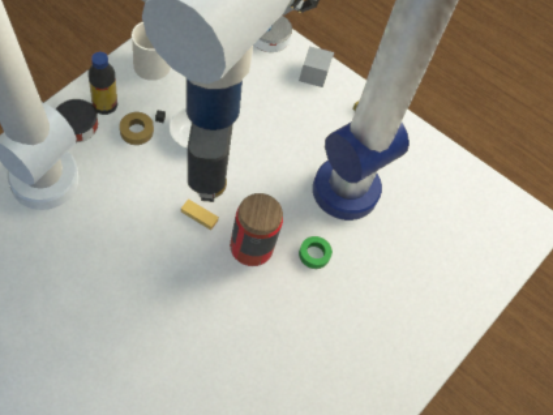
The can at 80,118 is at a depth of 1.31 meters.
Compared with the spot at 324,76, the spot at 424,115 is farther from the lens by 1.23 meters.
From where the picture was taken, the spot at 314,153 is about 1.38 meters away.
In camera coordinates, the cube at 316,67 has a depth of 1.42 meters.
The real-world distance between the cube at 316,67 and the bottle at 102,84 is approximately 0.43 meters.
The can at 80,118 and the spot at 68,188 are 0.16 meters apart.
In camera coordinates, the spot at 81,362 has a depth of 1.12 meters.
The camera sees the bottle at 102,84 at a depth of 1.28 meters.
